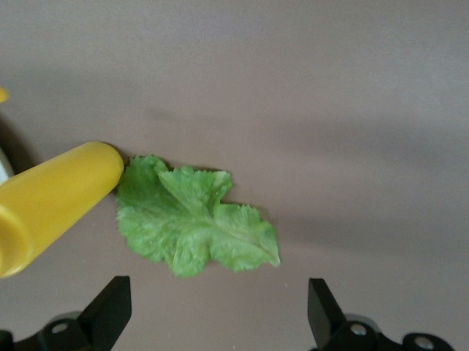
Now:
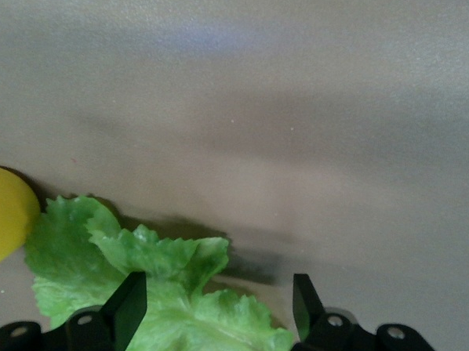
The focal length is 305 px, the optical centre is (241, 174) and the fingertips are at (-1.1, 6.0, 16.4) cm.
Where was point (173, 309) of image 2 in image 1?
[202, 222]
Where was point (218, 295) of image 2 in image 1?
[228, 206]
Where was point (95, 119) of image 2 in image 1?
[158, 112]
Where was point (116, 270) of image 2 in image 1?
[169, 195]
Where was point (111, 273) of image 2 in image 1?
[166, 200]
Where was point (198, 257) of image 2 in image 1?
[214, 185]
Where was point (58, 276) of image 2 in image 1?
[136, 202]
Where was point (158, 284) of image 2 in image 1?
[194, 202]
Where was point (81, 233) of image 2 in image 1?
[150, 175]
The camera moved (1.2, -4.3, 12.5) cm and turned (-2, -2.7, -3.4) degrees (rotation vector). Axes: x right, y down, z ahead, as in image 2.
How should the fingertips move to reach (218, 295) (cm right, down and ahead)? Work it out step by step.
In image 1: (228, 206)
Lens distortion: small
Corrected for the turn = (228, 206) rotated by (2, 2.7, 3.4) degrees = (241, 195)
Shift in y = 195 - 295 = -100 px
Pixels from centre = 195 - 174 = 21 px
Depth = (focal length * move down - pixels from centre * move ahead) / shift = (305 * (-4.3) - 21 * 12.5) / (-100) = (-1311.5 - 262.5) / (-100) = -1574 / (-100) = 15.7 cm
Right of the camera = (x - centre x) * depth / focal length = (218 - 241) * 15.7 / 305 = -1.2 cm
Down from the camera = (y - centre y) * depth / focal length = (295 - 174) * 15.7 / 305 = 6.2 cm
Offset = (right, down, depth) - fingertips = (-1.2, 6.2, 15.7) - (-1.1, 6.0, 16.4) = (-0.1, 0.2, -0.7) cm
Between the fingers? yes
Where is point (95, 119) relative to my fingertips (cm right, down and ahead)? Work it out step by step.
In image 1: (158, 112)
Lens distortion: small
Corrected for the turn = (158, 112) rotated by (2, 2.7, 3.4) degrees = (177, 97)
Shift in x = 177 - 95 = 82 px
Pixels from centre = 177 - 241 = -64 px
Depth = (focal length * move right - pixels from centre * move ahead) / shift = (305 * 1.2 - (-64) * 12.5) / 82 = (366 - (-800)) / 82 = 1166 / 82 = 14.2 cm
Right of the camera = (x - centre x) * depth / focal length = (95 - 241) * 14.2 / 305 = -6.8 cm
Down from the camera = (y - centre y) * depth / focal length = (119 - 174) * 14.2 / 305 = -2.6 cm
Offset = (right, down, depth) - fingertips = (-6.8, -2.6, 14.2) - (-1.1, 6.0, 16.4) = (-5.7, -8.6, -2.2) cm
Between the fingers? no
